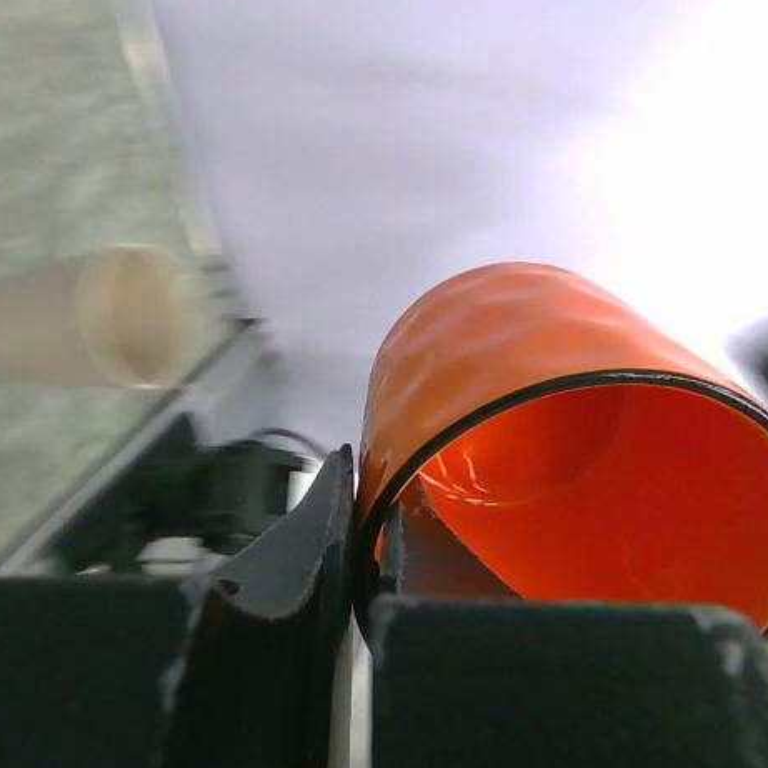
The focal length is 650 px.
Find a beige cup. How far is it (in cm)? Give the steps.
Position in the image: (80, 340)
Edges: (67, 259), (67, 384)
Size in the image = 384 − 259 = 125 px
Real size ≈ 7.3 cm
Depth = focal length × real size ÷ size in the image = 650 × 7.3 ÷ 125 = 38.0 cm
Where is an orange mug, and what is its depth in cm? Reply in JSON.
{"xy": [602, 468], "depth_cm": 18.3}
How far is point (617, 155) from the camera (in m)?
0.621
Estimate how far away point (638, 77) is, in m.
0.585
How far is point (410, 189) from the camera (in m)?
0.676
